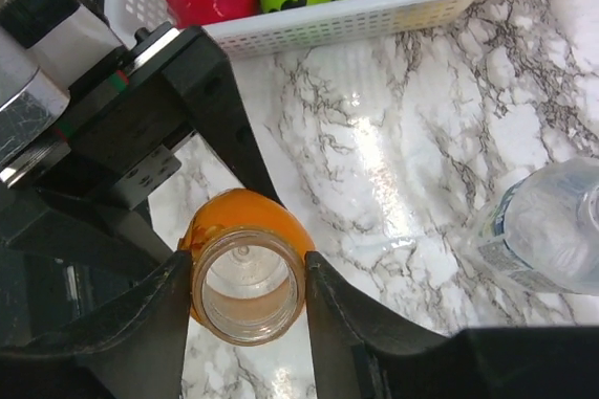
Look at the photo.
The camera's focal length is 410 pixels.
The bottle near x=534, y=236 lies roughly 6.1 inches from the fingertips.
